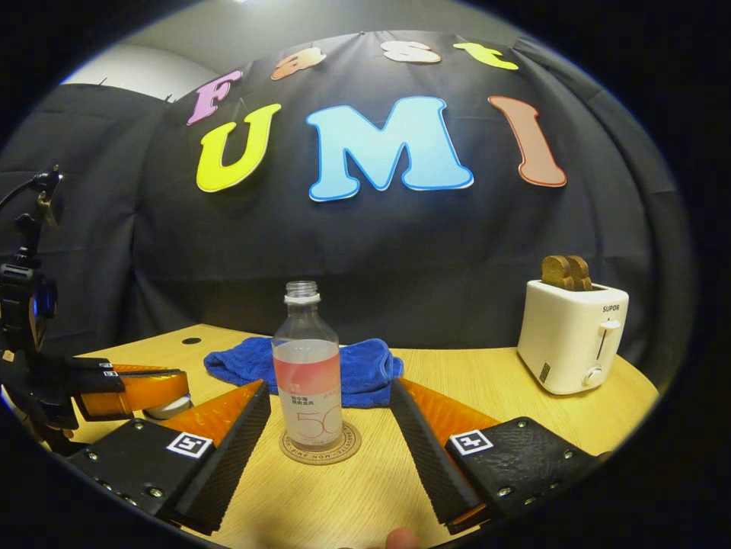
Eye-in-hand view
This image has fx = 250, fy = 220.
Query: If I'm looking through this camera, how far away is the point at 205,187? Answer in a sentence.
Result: Measured from the camera, the point at 205,187 is 607 millimeters away.
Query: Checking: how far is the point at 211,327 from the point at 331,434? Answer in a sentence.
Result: Going straight from the point at 211,327 to the point at 331,434 covers 656 millimeters.
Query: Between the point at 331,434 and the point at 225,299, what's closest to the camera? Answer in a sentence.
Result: Of the point at 225,299 and the point at 331,434, the one nearer the lens is the point at 331,434.
